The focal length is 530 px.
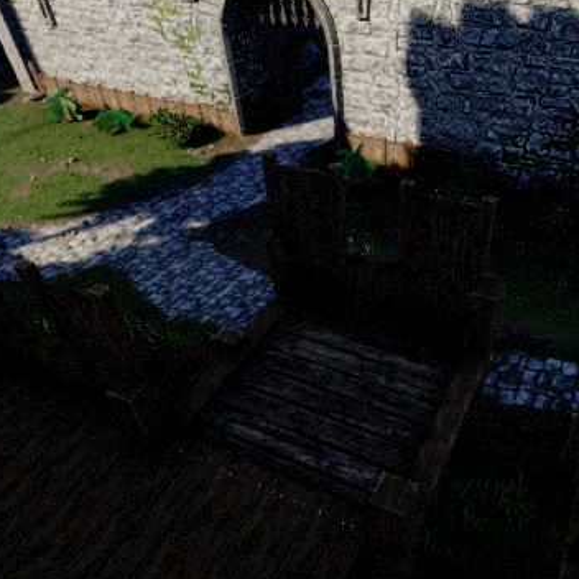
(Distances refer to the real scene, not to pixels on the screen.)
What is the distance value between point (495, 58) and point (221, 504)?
679 inches

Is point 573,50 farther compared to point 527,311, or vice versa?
point 573,50

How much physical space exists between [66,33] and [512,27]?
2078 centimetres

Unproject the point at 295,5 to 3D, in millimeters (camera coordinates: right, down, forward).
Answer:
(432, -10555, 21081)

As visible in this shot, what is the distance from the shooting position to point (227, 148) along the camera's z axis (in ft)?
80.1

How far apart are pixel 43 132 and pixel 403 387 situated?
25.7 metres

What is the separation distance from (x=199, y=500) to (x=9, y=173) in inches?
883

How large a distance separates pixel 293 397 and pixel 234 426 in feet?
2.67

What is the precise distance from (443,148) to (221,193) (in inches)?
345

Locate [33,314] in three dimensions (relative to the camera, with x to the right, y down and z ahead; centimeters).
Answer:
(-721, 87, 1661)

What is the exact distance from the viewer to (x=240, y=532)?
5331 millimetres

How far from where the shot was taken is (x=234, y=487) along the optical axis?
5741 mm

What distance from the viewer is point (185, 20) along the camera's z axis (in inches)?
925

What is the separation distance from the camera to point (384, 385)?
6684 millimetres

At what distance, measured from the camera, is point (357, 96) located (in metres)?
21.0

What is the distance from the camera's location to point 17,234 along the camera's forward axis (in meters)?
20.5

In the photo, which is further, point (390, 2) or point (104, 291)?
point (390, 2)

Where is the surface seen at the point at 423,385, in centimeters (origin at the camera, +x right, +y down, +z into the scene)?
(176, 127, 657)

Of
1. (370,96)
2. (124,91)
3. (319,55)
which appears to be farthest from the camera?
(319,55)

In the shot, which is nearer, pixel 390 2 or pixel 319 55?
pixel 390 2

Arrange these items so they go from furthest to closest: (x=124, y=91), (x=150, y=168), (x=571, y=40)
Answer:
(x=124, y=91), (x=150, y=168), (x=571, y=40)

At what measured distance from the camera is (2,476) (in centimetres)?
632

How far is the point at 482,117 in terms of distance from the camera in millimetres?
18739
